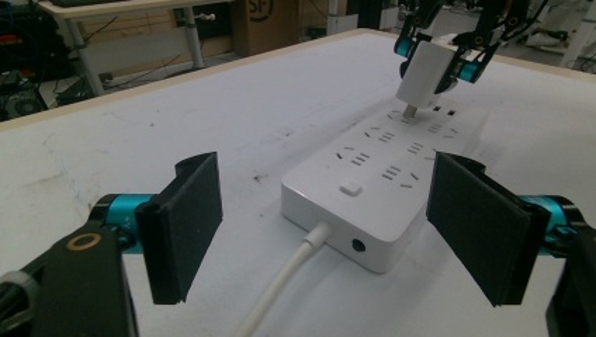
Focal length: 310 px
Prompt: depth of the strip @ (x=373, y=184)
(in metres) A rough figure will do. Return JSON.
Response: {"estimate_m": 0.21}

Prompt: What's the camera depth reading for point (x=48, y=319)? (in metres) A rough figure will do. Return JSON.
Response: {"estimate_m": 0.05}

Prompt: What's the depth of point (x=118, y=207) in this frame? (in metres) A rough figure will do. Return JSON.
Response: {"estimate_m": 0.08}

